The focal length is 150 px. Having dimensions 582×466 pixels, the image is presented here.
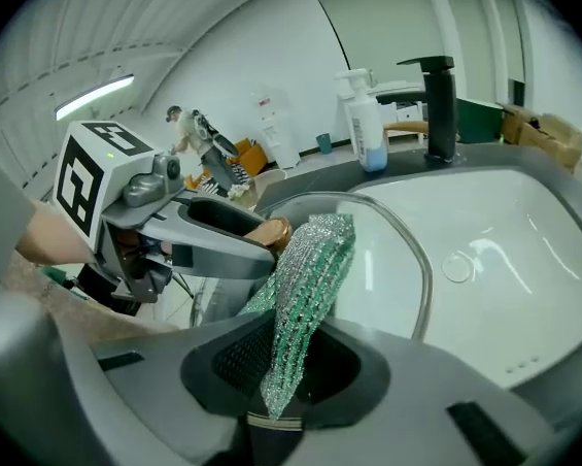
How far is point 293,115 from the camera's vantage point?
2.170 meters

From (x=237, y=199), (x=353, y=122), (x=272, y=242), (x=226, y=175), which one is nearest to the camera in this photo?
(x=272, y=242)

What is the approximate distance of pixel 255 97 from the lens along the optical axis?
1.864m

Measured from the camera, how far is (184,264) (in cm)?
9.9

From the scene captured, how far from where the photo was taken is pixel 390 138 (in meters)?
1.961

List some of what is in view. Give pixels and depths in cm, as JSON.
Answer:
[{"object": "green glittery scrub cloth", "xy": [308, 280], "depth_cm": 7.1}]

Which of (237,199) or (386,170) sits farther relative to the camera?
(237,199)

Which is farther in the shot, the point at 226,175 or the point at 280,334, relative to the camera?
the point at 226,175

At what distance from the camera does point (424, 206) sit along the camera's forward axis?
18.6 centimetres

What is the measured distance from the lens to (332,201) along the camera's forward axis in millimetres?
249

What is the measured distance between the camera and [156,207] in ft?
0.329

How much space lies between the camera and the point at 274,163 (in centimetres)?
290.8

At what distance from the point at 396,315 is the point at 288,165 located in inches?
107.98

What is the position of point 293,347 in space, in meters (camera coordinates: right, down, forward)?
(0.001, 0.061, 0.072)

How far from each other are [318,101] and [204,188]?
2595 millimetres

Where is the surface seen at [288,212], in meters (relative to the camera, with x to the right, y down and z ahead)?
(-0.004, -0.036, 0.273)

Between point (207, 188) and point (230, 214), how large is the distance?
3.267 meters

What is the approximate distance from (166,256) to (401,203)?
287 mm
